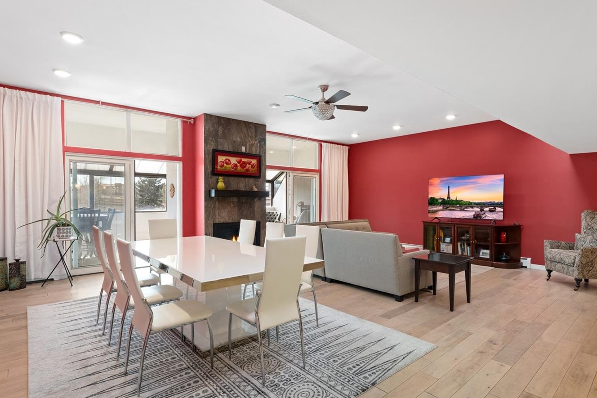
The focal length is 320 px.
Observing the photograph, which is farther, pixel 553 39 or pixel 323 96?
pixel 323 96

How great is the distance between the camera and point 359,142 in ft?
28.2

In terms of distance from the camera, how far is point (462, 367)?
232cm

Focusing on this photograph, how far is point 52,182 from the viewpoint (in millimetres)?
4840

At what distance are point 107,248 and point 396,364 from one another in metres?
2.37

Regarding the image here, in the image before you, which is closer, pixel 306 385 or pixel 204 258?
pixel 306 385

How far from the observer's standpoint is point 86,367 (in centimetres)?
246

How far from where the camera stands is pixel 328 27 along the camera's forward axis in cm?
162

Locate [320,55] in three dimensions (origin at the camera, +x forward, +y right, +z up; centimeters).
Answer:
(334, 24, 151)

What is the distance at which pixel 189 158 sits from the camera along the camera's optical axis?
20.4ft

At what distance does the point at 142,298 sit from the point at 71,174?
404 centimetres

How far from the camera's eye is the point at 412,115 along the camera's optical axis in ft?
18.5

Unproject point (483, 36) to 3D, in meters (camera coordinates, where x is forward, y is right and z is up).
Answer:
(1.61, 0.97, 0.85)

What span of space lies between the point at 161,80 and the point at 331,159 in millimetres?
5019

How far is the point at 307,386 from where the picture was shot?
2147mm

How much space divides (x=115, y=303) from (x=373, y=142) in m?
6.89

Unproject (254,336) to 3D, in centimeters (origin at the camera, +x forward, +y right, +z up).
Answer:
(291, -38, -121)

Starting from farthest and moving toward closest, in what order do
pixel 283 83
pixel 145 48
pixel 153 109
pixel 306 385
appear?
1. pixel 153 109
2. pixel 283 83
3. pixel 145 48
4. pixel 306 385

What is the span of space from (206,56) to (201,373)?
9.79ft

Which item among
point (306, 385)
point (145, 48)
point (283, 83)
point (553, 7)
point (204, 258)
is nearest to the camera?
point (553, 7)

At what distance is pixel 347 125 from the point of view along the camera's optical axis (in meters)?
6.50

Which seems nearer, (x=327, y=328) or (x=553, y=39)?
(x=553, y=39)

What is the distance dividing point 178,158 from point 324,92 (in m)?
3.18
